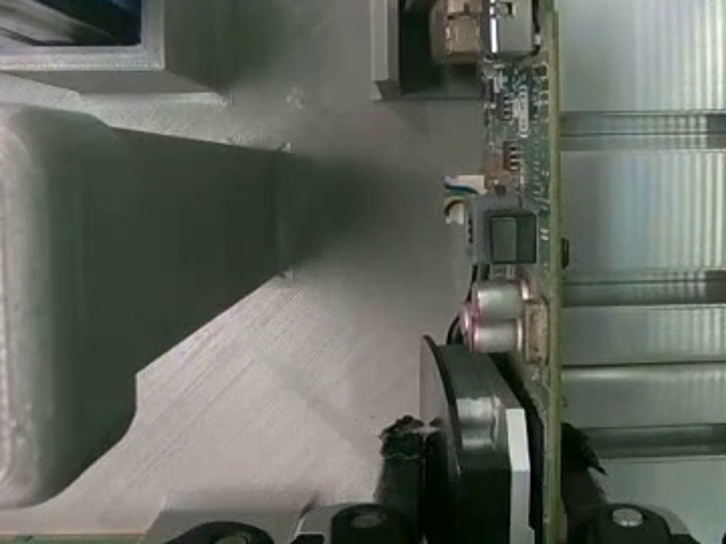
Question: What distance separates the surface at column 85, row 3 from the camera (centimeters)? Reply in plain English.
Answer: Along the camera's viewing axis, the surface at column 85, row 3 is 13.9 centimetres out.

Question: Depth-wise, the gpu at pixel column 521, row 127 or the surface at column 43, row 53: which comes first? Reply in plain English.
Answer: Looking at the gpu at pixel column 521, row 127 and the surface at column 43, row 53, what sits nearer the lens is the gpu at pixel column 521, row 127.

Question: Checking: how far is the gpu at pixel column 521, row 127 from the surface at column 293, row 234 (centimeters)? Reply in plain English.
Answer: The real-world distance between the gpu at pixel column 521, row 127 and the surface at column 293, row 234 is approximately 8.6 centimetres.

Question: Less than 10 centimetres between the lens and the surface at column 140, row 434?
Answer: no

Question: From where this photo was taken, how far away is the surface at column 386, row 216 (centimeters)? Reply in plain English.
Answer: The picture puts the surface at column 386, row 216 at a depth of 19.3 centimetres.

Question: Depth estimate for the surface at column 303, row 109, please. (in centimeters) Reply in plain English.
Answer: From the viewpoint of this photo, the surface at column 303, row 109 is 19.2 centimetres away.

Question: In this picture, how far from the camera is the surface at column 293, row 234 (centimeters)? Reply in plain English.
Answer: From the lens, the surface at column 293, row 234 is about 19.6 centimetres away.

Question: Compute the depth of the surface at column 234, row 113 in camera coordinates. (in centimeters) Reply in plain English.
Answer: The distance from the camera to the surface at column 234, row 113 comes out to 19.3 centimetres.

